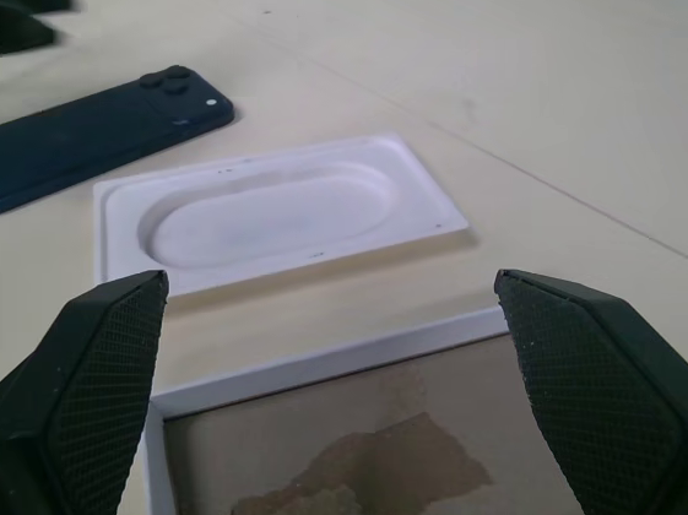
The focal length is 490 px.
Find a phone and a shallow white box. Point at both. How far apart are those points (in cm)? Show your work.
Phone: at (15, 162), depth ~ 26.1 cm
Shallow white box: at (216, 223), depth ~ 23.6 cm
Gap in the image plane ~ 11.9 cm
Depth gap = 26.1 - 23.6 = 2.5 cm
Distance = sqrt(gap in the image plane**2 + depth gap**2) = sqrt(11.9**2 + 2.5**2) = 12.2 cm
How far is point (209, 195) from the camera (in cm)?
24.9
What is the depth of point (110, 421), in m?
0.070
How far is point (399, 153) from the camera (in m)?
0.265
